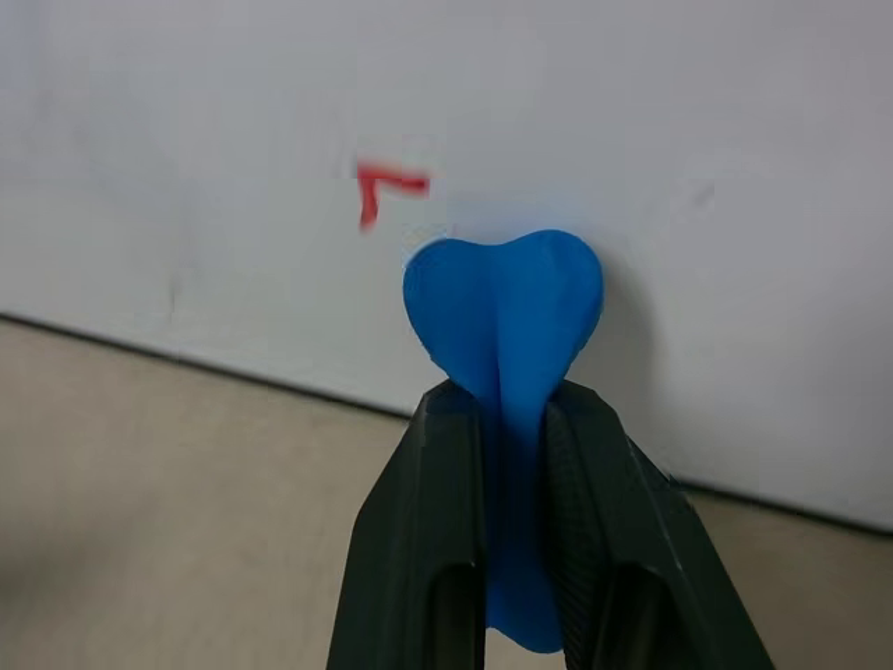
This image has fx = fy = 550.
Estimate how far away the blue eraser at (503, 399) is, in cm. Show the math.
True size ≈ 6.4 cm
Opposite edges: (503, 243), (503, 631)
Apparent size = 631 - 243 = 388 px
Depth = focal length · true size / apparent size = 550 · 6.4 / 388 = 9.1 cm
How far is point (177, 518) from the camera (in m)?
0.154
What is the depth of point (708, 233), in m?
0.093
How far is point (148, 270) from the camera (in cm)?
13.8
